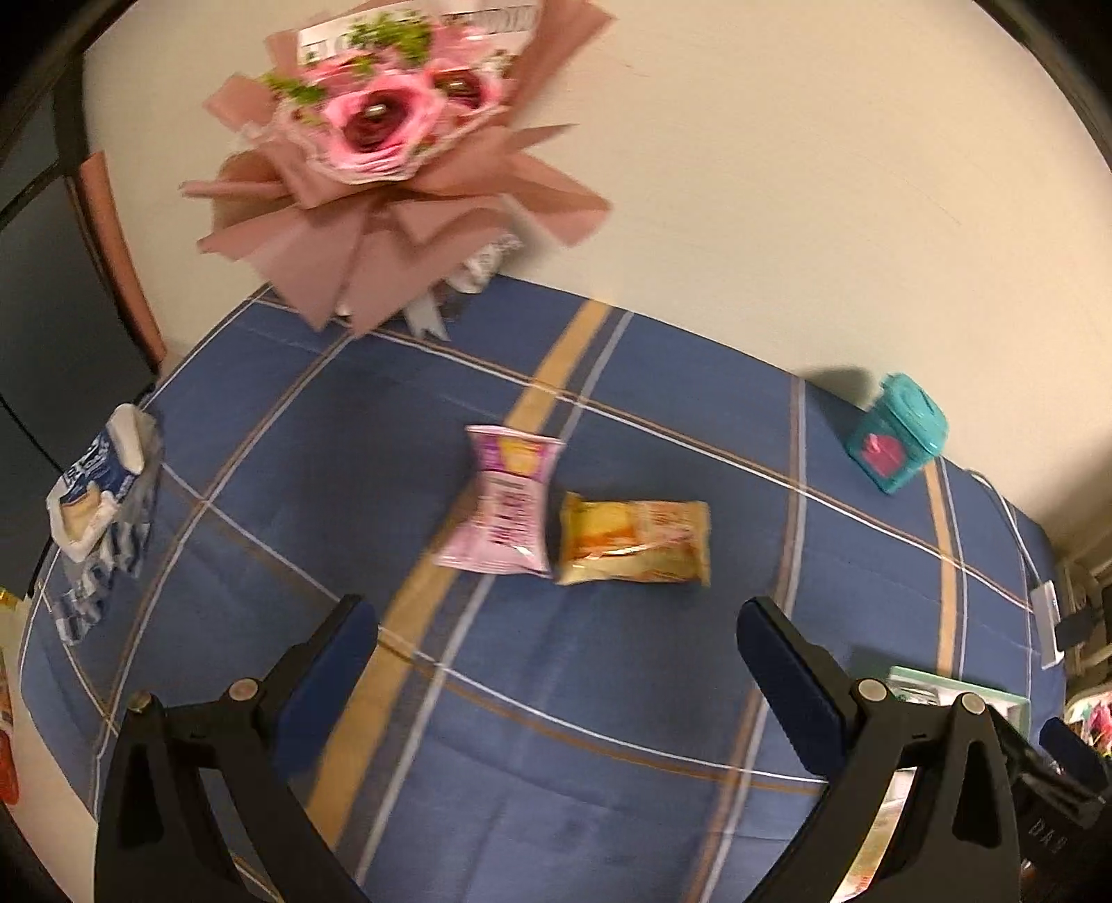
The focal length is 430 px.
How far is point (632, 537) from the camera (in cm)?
24.5
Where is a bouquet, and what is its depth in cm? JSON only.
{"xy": [383, 161], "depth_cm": 18.5}
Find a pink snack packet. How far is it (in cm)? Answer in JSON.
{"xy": [500, 537], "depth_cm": 24.2}
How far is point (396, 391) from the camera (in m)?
0.34
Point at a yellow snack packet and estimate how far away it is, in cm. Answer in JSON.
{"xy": [611, 540], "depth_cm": 24.3}
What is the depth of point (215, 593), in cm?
22.3
